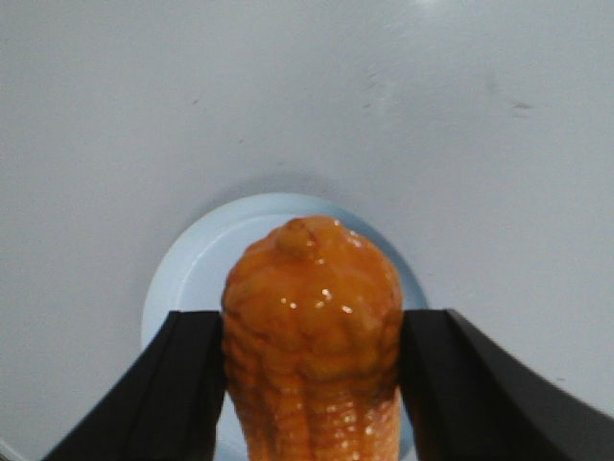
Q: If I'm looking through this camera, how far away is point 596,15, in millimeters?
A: Around 275 millimeters
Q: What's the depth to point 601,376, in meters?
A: Around 0.268 meters
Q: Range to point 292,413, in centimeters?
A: Around 10.1 centimeters
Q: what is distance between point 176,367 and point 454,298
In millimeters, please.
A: Around 225 millimeters
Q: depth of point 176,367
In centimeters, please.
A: Around 9.1 centimeters
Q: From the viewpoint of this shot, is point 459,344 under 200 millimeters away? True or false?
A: True
